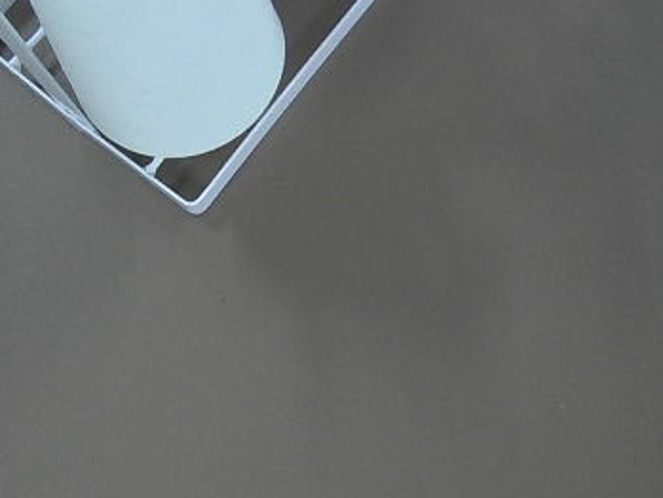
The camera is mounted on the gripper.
Input: The point at (479,227) and the point at (428,82): distance, in centimeters? No need to be exact. Leave out the unit.
Output: 7
Input: I'm wondering how far the point at (158,168) is from the point at (113,278). Answer in centimeters. No need to be exact. Leave out the unit.
Output: 5
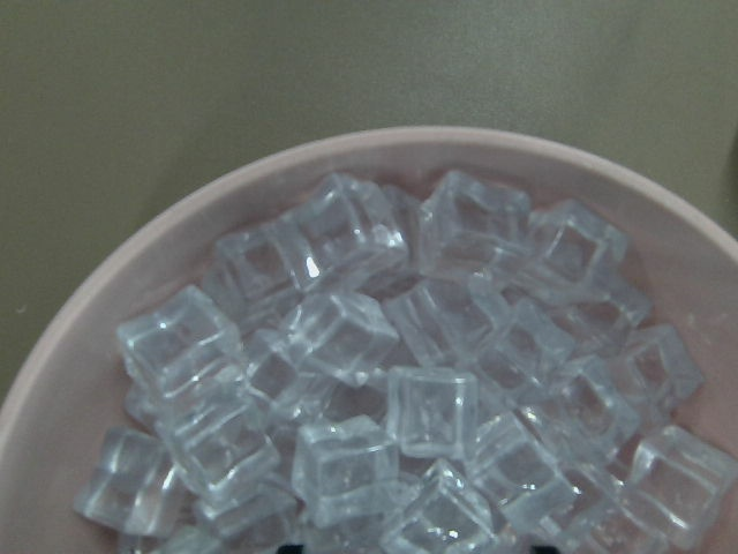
Input: The point at (21,59) and the point at (622,278): distance, in centimeters? No need to be exact. Leave out the unit.
Output: 22
Input: I'm wondering how far the point at (503,142) is from the point at (181,406). Answer in centimeters. No need to be exact. Leave out the unit.
Output: 10
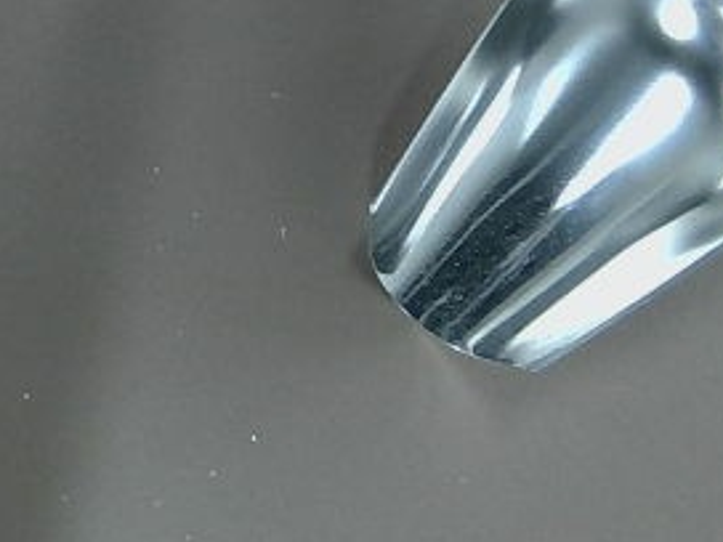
Input: The point at (200,160) and the point at (277,325): distance, in centimeters? No need to be exact. Leave out the unit.
Output: 6
Input: I'm wondering how far the point at (152,349) is from the point at (251,189). Answer in centimeters. No need to be exact. Leave out the unit.
Output: 6
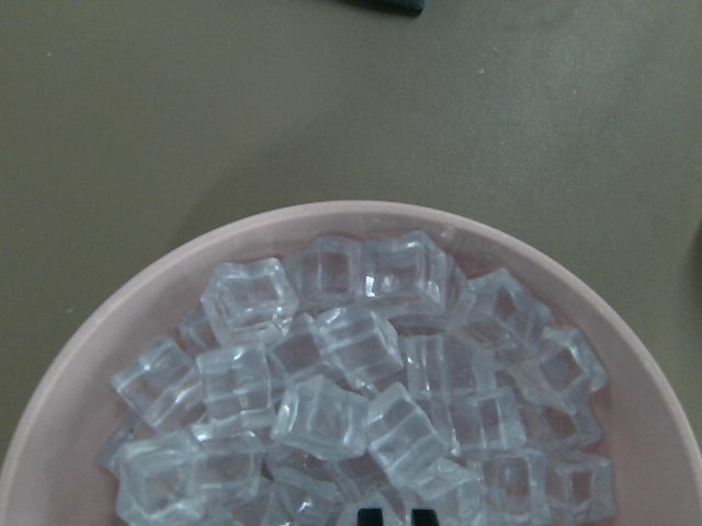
Input: The point at (377,248) and the point at (462,375): distance, in centimeters? No need to be exact. Leave out the unit.
Output: 5
Input: I'm wondering how far the point at (669,297) is from the point at (137,179). Answer in centimeters. No need to be exact. Leave out the unit.
Output: 26
